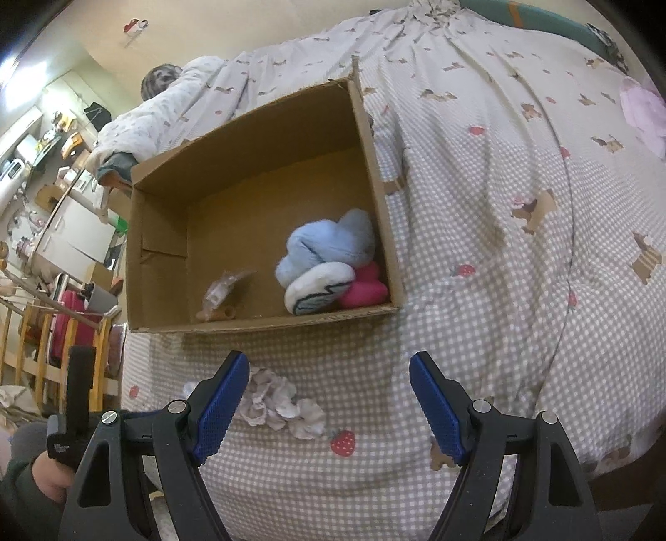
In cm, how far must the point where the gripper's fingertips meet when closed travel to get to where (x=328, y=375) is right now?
8.7

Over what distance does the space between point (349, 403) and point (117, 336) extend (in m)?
1.750

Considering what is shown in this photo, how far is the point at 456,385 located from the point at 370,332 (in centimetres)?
12.4

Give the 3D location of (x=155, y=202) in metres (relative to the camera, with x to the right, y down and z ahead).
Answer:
(-0.235, -0.115, 0.270)

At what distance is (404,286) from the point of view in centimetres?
22.4

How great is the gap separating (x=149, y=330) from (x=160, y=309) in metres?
0.064

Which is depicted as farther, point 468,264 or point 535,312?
point 468,264

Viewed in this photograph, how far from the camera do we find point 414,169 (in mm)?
258

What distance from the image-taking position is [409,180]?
0.845 ft

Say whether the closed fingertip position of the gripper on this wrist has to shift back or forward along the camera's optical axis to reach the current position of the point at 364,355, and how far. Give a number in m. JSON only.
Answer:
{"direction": "forward", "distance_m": 0.071}

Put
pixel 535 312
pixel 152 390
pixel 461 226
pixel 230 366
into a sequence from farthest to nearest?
pixel 152 390
pixel 461 226
pixel 535 312
pixel 230 366

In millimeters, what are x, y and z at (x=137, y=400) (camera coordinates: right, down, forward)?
(-297, 172, 281)

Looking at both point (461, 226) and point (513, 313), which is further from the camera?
point (461, 226)

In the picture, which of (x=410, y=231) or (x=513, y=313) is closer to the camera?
(x=513, y=313)

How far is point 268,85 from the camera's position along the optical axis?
0.627 metres

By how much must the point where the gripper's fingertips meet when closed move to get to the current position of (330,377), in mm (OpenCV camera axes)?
(-1, 38, 78)

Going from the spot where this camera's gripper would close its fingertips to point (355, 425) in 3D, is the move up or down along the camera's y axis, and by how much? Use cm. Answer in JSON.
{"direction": "down", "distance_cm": 7.5}

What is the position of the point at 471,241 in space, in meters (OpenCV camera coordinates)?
(0.137, -0.045, 0.220)

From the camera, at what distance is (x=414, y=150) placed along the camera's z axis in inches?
10.68

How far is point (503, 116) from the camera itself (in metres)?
0.244

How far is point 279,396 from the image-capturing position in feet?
0.644

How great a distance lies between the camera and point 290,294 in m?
0.201

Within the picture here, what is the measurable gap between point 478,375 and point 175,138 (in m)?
0.815

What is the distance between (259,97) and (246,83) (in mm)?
179

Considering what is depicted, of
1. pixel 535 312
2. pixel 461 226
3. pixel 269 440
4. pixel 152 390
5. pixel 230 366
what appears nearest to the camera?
pixel 230 366

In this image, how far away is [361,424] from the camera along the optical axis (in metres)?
0.185

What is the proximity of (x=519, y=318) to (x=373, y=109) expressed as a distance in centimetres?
38.7
